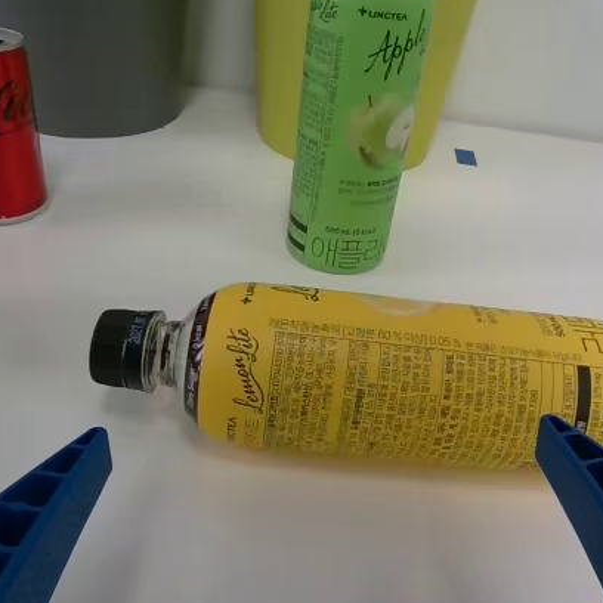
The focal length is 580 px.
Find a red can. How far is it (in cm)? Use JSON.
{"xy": [0, 144], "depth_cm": 32.7}
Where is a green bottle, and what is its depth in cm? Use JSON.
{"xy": [358, 90], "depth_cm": 28.8}
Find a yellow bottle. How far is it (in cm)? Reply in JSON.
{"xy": [401, 376], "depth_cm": 20.4}
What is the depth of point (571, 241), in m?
0.428
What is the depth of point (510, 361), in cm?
20.9
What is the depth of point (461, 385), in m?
0.205
